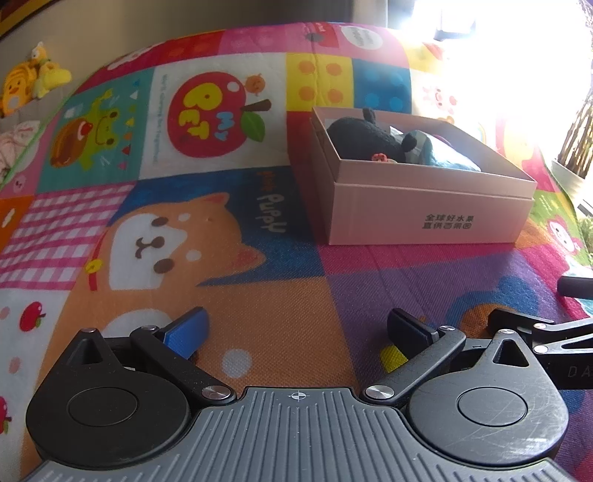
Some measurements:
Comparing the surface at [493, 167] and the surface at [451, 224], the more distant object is the surface at [493, 167].
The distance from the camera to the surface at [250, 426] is 5.1 cm.
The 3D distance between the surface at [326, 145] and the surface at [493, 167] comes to 19.3 cm.
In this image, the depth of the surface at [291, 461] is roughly 4.0 cm.
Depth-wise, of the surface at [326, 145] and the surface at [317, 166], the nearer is the surface at [326, 145].
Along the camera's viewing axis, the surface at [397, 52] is 35.5 cm out.
